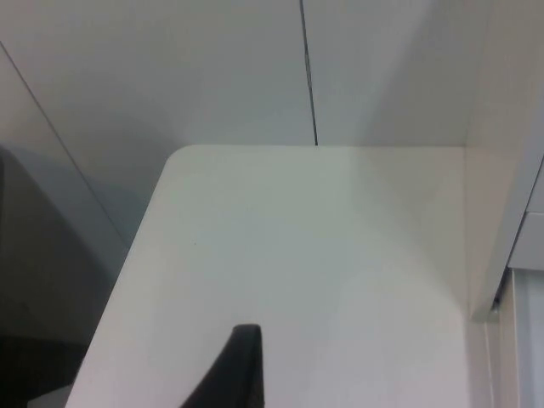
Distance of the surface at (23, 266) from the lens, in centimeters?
About 114.5 cm.

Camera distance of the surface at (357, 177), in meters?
Approximately 0.689 m.

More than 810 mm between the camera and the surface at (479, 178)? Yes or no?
no

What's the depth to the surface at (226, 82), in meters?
Its depth is about 0.668 m.

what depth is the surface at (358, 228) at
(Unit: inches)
Estimated at 24.9 in.

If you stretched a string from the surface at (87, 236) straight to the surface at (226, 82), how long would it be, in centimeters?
Around 51.0 cm, point to point.

